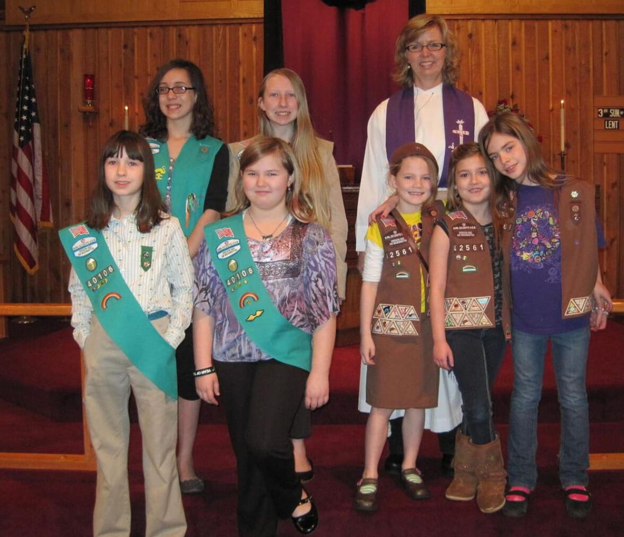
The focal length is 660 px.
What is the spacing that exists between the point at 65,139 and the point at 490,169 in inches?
214

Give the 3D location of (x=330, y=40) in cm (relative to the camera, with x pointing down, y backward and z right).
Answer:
(-210, -609, 17)

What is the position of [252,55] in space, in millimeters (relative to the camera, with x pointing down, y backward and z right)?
(-2115, -6603, -593)

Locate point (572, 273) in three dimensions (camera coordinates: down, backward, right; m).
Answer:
(0.02, -2.35, 0.93)

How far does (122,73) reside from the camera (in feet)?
21.9

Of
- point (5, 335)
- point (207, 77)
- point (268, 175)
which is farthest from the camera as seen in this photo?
point (207, 77)

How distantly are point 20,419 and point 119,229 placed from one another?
2.11 m

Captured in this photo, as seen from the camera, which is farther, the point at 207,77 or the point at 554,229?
the point at 207,77

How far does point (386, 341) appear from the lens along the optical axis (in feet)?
8.10

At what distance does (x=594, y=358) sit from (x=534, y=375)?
207cm

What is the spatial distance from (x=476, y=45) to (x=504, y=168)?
4.57 m

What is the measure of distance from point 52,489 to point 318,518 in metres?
1.14

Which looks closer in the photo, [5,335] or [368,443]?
[368,443]

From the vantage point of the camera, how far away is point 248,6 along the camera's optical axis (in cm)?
654

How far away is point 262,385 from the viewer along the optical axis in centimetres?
211

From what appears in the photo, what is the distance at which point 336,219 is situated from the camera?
8.75ft

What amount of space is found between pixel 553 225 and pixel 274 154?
1.04m

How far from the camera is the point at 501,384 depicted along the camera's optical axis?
365cm

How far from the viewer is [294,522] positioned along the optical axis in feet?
7.73

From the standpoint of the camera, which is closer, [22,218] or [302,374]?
[302,374]

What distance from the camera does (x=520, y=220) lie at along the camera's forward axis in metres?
2.43

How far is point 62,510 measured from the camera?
2561 mm

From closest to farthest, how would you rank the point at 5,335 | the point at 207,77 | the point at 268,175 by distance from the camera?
the point at 268,175 → the point at 5,335 → the point at 207,77
